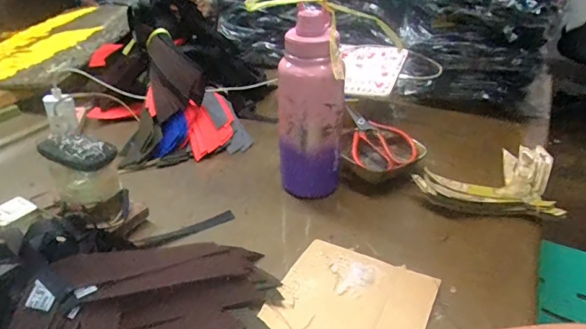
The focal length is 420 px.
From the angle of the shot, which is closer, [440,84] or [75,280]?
[75,280]

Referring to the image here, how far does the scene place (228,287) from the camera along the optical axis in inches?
17.95

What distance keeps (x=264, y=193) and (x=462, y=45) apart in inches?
19.09

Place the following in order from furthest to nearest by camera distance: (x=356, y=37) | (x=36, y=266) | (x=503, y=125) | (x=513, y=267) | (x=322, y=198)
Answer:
(x=356, y=37)
(x=503, y=125)
(x=322, y=198)
(x=513, y=267)
(x=36, y=266)

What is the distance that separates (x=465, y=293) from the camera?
0.480 m

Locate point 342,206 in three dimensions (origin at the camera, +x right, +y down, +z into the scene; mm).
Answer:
(71, 60, 607)

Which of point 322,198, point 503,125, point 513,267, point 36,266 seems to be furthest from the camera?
point 503,125

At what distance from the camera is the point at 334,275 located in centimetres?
49.5

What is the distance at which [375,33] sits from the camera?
0.986 metres

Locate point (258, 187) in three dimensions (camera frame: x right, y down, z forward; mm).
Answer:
(-55, 37, 681)

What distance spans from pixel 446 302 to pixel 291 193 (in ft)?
0.889

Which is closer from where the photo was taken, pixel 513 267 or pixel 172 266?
pixel 172 266

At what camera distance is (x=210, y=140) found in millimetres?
753

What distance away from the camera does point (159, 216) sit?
614mm

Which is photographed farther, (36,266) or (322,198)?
(322,198)

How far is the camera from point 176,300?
43.1 centimetres

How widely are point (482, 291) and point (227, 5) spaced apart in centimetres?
96.7

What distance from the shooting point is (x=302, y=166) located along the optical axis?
24.36 inches

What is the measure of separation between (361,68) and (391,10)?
0.167 m

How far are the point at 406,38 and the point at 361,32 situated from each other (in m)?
0.148

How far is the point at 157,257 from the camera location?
460 millimetres

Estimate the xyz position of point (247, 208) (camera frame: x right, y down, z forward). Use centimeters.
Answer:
(-6.7, 6.4, 62.1)

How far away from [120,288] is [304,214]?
276mm
